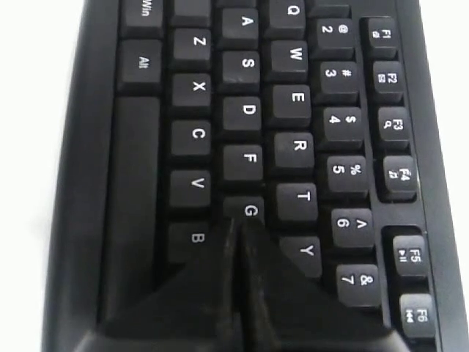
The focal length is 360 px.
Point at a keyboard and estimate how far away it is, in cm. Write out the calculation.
Pixel: (279, 113)
Edges: (58, 176), (444, 176)
Span in pixels = 444 - 58 = 386 px
True span ≈ 14.4 cm
Distance = focal length × true span / span in pixels = 360 × 14.4 / 386 = 13.4 cm
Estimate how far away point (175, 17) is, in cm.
14.5
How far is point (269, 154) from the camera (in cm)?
13.4
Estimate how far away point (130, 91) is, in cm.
13.9
